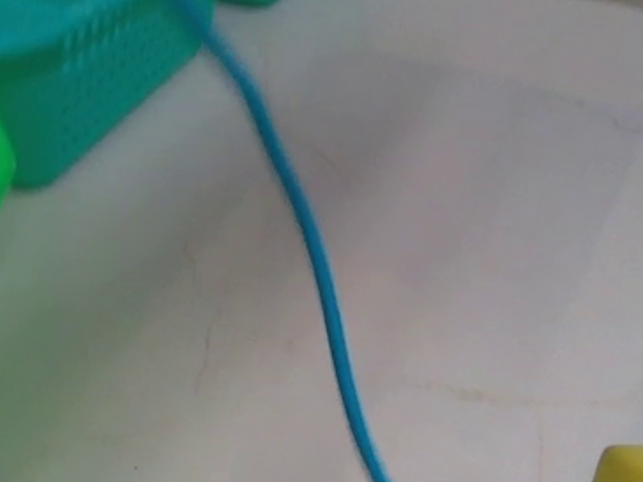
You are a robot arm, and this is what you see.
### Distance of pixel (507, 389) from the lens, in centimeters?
28.7 centimeters

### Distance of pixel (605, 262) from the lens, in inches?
13.7 inches

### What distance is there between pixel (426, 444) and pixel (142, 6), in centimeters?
24.9 centimeters

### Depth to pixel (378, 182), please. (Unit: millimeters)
381 millimeters

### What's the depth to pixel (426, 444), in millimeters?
264 millimeters

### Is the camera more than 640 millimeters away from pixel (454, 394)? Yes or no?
No

